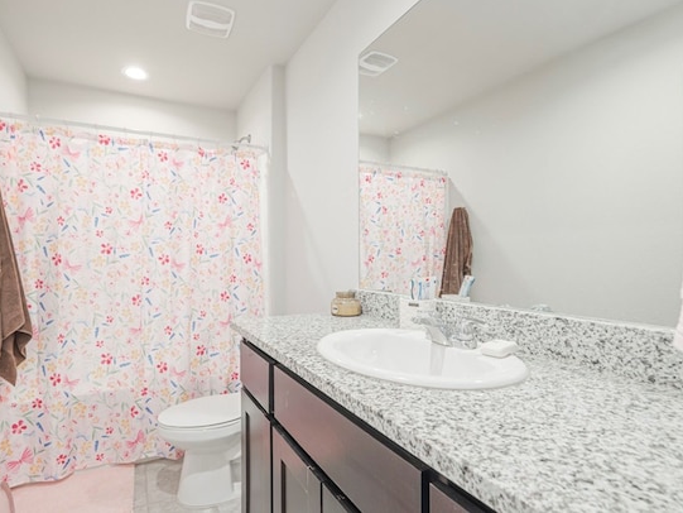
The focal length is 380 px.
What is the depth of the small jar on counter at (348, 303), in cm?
161.3
